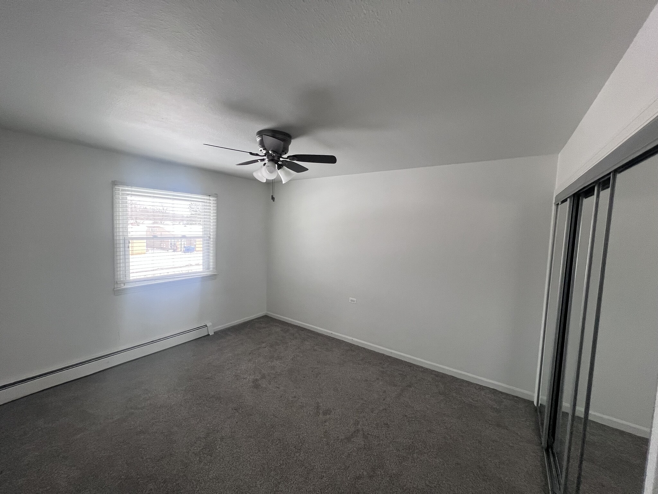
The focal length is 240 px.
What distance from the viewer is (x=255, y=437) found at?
6.38 feet

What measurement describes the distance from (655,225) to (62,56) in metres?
2.58

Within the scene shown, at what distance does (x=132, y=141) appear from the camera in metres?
2.45

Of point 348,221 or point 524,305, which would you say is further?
point 348,221

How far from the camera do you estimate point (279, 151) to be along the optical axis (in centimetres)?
207

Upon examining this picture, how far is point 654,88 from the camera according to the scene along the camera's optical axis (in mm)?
785

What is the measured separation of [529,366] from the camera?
8.16 feet

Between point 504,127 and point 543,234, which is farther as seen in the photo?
point 543,234

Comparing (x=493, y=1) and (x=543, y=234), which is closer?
(x=493, y=1)

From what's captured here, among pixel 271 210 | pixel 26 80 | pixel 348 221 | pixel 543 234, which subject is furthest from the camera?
pixel 271 210

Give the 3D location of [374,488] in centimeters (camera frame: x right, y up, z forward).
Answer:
(29, -156, 158)

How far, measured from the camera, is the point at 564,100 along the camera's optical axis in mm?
1387

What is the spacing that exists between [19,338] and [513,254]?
4.92 m

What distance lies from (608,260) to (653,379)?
0.60 meters

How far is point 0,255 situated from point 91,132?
1390 millimetres

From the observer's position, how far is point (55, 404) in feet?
7.27

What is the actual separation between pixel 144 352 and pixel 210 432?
177cm

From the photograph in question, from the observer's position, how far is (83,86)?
4.77 ft

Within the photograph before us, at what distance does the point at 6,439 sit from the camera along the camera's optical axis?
184cm

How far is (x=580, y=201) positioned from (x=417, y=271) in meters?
1.66

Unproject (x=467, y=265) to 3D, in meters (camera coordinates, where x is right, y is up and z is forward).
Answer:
(1.57, -0.21, 2.77)

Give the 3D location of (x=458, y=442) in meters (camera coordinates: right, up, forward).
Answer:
(1.04, -1.56, 1.96)

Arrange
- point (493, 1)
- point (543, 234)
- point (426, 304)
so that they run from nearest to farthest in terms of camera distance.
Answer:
point (493, 1)
point (543, 234)
point (426, 304)
